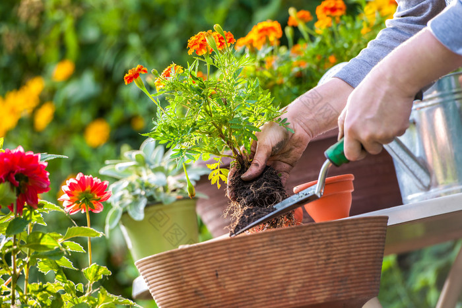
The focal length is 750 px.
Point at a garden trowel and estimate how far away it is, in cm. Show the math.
Position in the image: (309, 192)
Opposite edges: (231, 235), (343, 154)
Size in pixels = sqrt((343 - 231)^2 + (235 - 154)^2) = 138 px
True size: about 19.5 cm
Depth = focal length * true size / size in pixels = 750 * 19.5 / 138 = 106.0 cm
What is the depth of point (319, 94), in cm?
128.0
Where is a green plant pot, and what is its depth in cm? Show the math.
Position in the image: (161, 228)
Opposite edges: (125, 241), (197, 216)
Size in pixels = sqrt((197 - 125)^2 + (241 - 216)^2) = 76 px
True size: about 17.0 cm
Depth = focal length * true size / size in pixels = 750 * 17.0 / 76 = 167.8 cm
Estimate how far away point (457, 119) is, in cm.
132.5
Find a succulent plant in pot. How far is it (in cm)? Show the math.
Position in the image: (152, 199)
Opposite edges: (142, 144), (163, 250)
Size in pixels = sqrt((163 - 142)^2 + (250 - 144)^2) = 108 px
True size: about 24.9 cm
Depth = focal length * true size / size in pixels = 750 * 24.9 / 108 = 172.9 cm
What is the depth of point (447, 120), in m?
1.324
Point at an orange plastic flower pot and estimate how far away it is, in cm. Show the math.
Position in the image: (330, 198)
Opposite edges: (309, 215), (354, 179)
Size in pixels = sqrt((354 - 309)^2 + (215 - 179)^2) = 58 px
True size: about 9.4 cm
Depth = focal length * true size / size in pixels = 750 * 9.4 / 58 = 121.6 cm
